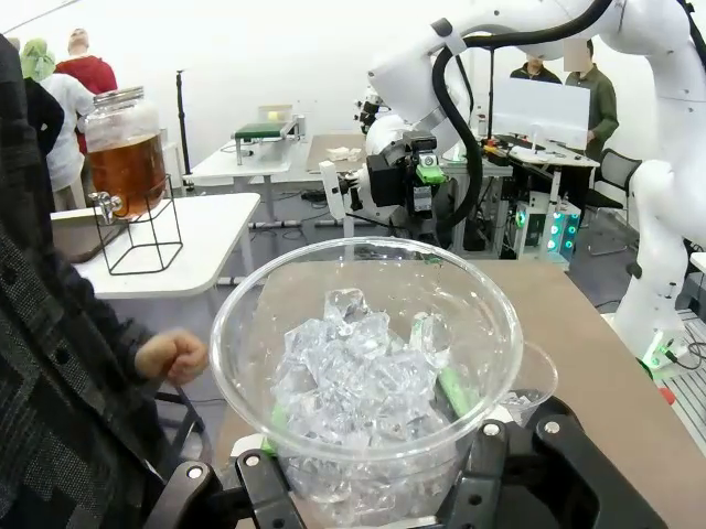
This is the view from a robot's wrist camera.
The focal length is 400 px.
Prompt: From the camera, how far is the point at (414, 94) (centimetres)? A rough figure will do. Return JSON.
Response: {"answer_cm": 52}

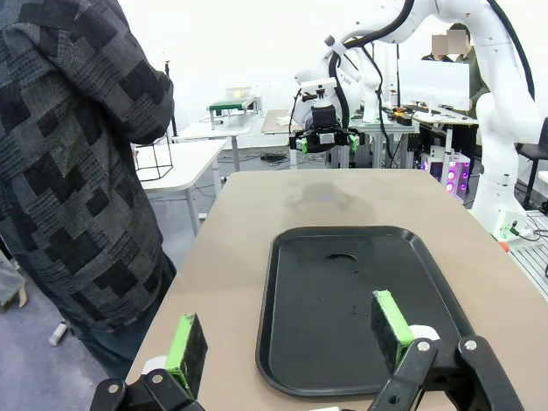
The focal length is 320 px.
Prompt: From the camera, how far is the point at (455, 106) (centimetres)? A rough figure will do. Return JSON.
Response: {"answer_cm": 200}

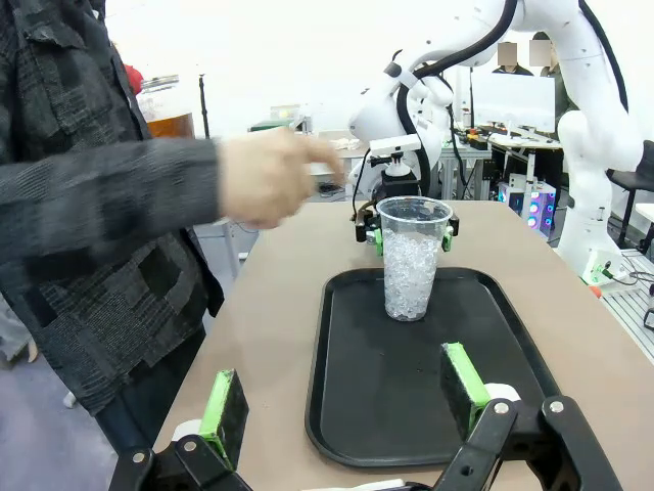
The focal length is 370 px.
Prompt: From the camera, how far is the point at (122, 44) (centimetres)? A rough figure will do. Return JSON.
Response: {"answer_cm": 291}

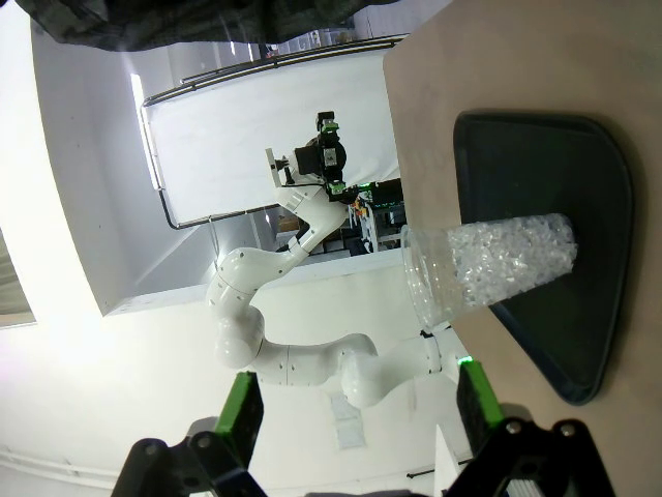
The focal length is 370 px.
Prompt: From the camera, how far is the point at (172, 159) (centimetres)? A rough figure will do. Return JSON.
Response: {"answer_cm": 229}

